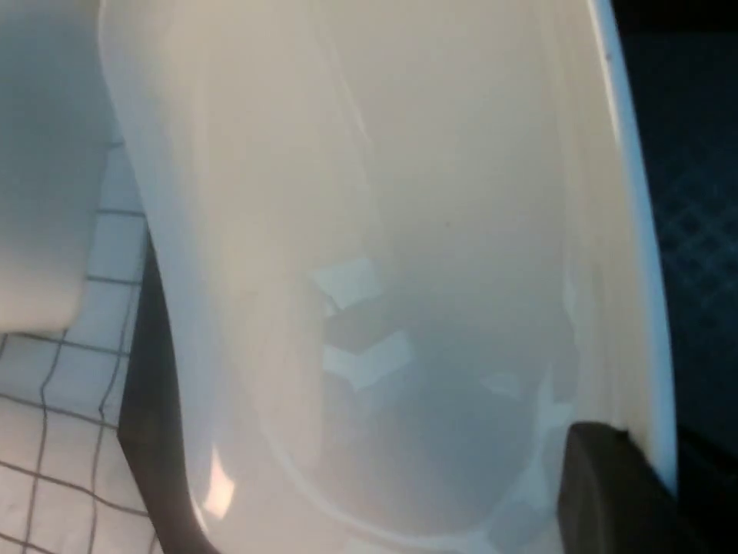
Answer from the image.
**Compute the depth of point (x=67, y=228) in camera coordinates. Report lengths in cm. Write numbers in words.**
forty centimetres

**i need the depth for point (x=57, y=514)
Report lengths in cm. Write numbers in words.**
forty centimetres

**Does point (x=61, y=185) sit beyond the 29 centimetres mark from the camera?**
yes

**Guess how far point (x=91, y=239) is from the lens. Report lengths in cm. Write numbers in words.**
forty-one centimetres

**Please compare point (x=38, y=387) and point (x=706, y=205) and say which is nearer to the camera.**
point (x=706, y=205)

